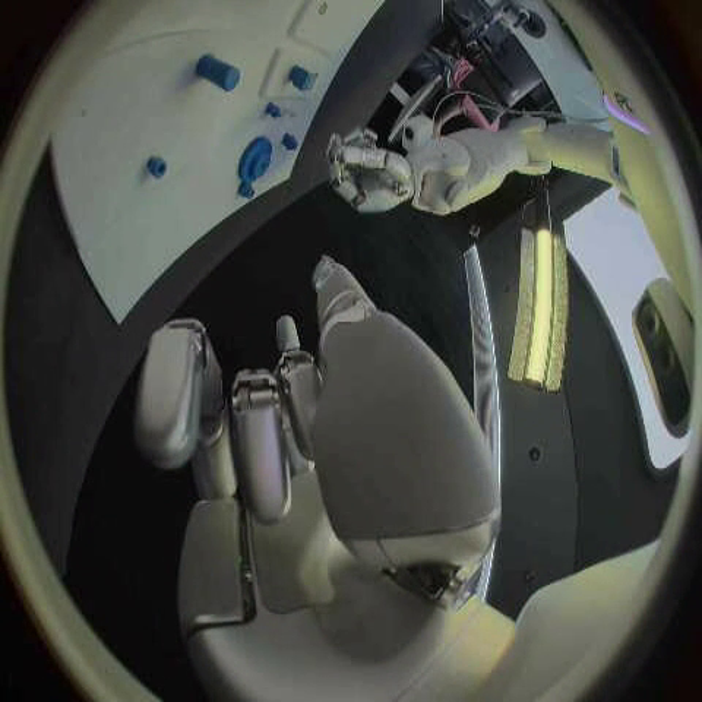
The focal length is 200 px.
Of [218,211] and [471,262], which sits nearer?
[218,211]

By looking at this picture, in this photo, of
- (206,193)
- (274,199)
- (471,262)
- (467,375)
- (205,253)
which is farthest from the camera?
(471,262)

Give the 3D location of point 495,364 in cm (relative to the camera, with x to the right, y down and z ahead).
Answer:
(132.6, 9.6, 145.6)

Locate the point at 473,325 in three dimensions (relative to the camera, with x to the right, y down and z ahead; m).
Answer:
(1.352, -0.221, 1.833)

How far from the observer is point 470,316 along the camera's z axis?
6.286 feet

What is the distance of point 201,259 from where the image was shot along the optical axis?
269mm

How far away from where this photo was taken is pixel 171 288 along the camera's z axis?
227 mm

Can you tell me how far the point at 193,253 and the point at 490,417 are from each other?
1.804m

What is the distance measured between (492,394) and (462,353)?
38.5cm

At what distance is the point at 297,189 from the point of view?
1.550 ft

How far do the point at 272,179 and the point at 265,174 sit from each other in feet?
0.128

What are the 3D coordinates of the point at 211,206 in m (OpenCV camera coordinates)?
(-0.186, -0.161, 0.209)

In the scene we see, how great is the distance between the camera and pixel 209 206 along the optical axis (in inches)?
8.09

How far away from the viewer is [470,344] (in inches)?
67.63

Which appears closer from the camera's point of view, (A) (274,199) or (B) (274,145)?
(B) (274,145)

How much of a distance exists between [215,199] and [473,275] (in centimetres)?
279.6

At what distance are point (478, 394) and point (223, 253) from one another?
5.970 feet

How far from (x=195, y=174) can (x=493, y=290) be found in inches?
101.24

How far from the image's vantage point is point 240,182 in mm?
232

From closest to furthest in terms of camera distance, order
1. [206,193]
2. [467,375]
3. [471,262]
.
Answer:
[206,193], [467,375], [471,262]

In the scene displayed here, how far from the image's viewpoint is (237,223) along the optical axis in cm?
31.5

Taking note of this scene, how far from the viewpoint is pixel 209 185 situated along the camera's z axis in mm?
178
